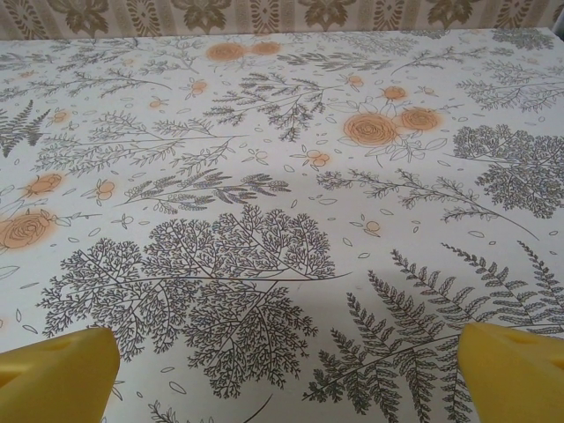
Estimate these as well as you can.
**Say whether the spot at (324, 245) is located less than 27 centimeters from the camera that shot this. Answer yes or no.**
yes

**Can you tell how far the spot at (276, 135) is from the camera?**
26.0 centimeters

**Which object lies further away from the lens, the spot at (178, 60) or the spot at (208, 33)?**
the spot at (208, 33)

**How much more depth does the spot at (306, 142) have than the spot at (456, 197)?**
3.8 centimeters

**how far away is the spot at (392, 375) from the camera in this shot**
15.0 centimeters

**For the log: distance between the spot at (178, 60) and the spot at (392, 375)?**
33.0 centimeters

